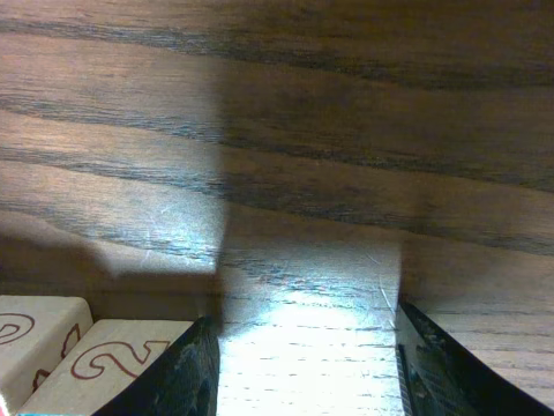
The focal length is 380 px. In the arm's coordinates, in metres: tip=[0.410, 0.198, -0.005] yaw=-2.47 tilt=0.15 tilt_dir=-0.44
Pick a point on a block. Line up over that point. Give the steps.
Block: at (1, 346)
Where the gripper would land: (294, 334)
Gap right in the image ≈ -0.063 m
Gap up in the image ≈ 0.008 m, ignoring height (the point only appears below the landing spot because of the viewpoint)
Image right, in the arm's axes = (cos(yaw), sin(yaw)) = (cos(-2.47), sin(-2.47)) = (-0.783, -0.622)
Image up, in the arm's axes = (-sin(yaw), cos(yaw)) = (0.622, -0.783)
Move = gap right × image right + gap up × image up = -0.063 × (-0.783, -0.622) + 0.008 × (0.622, -0.783) = (0.054, 0.033) m
New position = tip + move = (0.410, 0.198) + (0.054, 0.033) = (0.464, 0.231) m
Length of the move = √(0.054² + 0.033²) = 0.063 m
Already lined up (within 0.02 m)? 0.063 ≥ 0.02, so no
